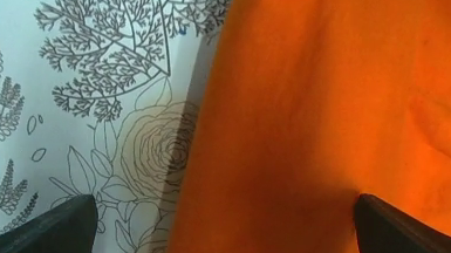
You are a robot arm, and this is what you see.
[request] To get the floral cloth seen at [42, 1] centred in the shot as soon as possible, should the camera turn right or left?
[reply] Left
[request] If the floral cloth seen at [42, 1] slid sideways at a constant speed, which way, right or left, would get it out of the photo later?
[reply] Right
